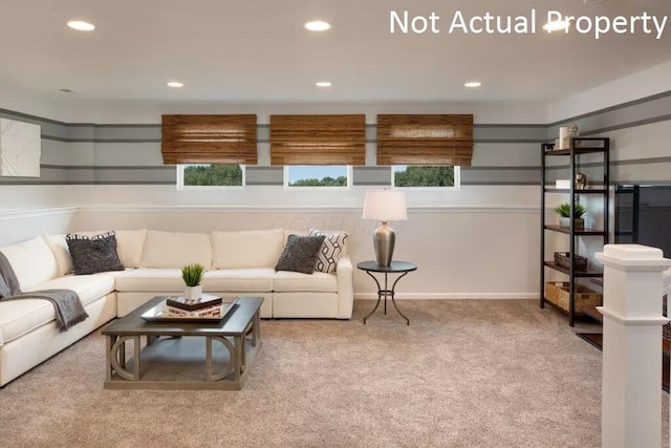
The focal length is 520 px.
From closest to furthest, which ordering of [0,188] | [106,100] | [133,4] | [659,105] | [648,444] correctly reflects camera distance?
[648,444] → [133,4] → [659,105] → [0,188] → [106,100]

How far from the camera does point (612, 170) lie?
463 centimetres

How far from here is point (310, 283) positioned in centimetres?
497

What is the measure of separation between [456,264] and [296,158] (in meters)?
2.18

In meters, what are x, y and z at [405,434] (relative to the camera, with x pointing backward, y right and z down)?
(-2.67, 0.36, 1.08)

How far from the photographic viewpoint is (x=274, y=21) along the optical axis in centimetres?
297

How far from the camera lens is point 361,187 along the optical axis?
19.7 ft

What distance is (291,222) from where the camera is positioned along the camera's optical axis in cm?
594

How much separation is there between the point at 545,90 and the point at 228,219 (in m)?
3.60

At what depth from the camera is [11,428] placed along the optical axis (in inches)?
108

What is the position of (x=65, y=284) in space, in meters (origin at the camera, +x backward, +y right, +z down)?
(-4.39, -2.27, 0.51)

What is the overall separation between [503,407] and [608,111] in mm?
3051

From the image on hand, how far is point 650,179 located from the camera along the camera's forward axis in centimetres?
405

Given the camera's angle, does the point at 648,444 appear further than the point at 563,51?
No

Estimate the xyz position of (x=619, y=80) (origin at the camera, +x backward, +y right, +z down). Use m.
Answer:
(-4.50, 2.44, -1.24)

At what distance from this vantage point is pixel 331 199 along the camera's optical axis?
19.7 feet

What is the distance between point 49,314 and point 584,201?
15.8ft

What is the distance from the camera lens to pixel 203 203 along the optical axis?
6.05 m

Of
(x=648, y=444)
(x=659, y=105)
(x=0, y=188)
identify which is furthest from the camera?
(x=0, y=188)

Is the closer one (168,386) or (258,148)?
(168,386)

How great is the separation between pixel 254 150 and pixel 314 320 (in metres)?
2.13

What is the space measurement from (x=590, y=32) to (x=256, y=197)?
3887 millimetres

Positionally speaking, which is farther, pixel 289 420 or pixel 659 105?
pixel 659 105
